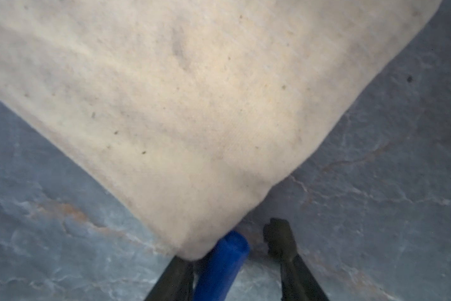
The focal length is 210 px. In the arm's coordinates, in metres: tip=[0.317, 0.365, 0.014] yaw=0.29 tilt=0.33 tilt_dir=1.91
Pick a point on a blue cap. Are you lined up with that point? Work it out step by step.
Blue cap: at (231, 249)
Spot straight below the gripper: (234, 254)
Error right in the image: about 0.000 m
Error up in the image: about 0.005 m
Image right, in the arm's axes = (cos(yaw), sin(yaw)) = (cos(0.29), sin(0.29)) = (0.958, 0.286)
Image up, in the arm's axes = (-sin(yaw), cos(yaw)) = (-0.286, 0.958)
Move = error right * image right + error up * image up = 0.000 * (0.958, 0.286) + 0.005 * (-0.286, 0.958) = (-0.001, 0.005) m
New position = tip + move = (0.317, 0.365) + (-0.001, 0.005) = (0.316, 0.370) m
Distance to move = sqrt((-0.001)^2 + 0.005^2) = 0.005 m
Lined up (within 0.02 m)? 0.005 < 0.02, so yes
